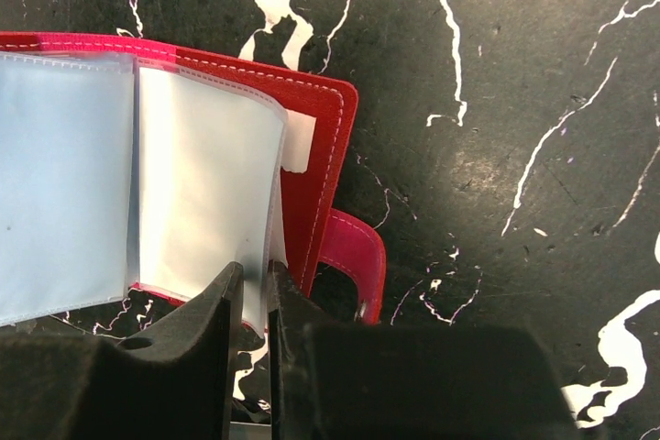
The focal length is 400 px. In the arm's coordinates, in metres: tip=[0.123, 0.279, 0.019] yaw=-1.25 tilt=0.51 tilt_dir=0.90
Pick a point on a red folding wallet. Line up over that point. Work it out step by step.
Red folding wallet: at (331, 238)
Where the gripper would land: (252, 271)
Error right in the image: about 0.028 m
Error up in the image: about 0.017 m
Image right, in the arm's axes = (cos(yaw), sin(yaw)) = (cos(-1.25), sin(-1.25)) = (0.315, -0.949)
Image up, in the arm's axes = (-sin(yaw), cos(yaw)) = (0.949, 0.315)
Move = error right * image right + error up * image up = 0.028 * (0.315, -0.949) + 0.017 * (0.949, 0.315) = (0.025, -0.021) m
New position = tip + move = (0.123, 0.279) + (0.025, -0.021) = (0.148, 0.258) m
Length of the move = sqrt(0.025^2 + (-0.021)^2) = 0.033 m
Lined up before moving (within 0.02 m)? 0.033 >= 0.02, so no
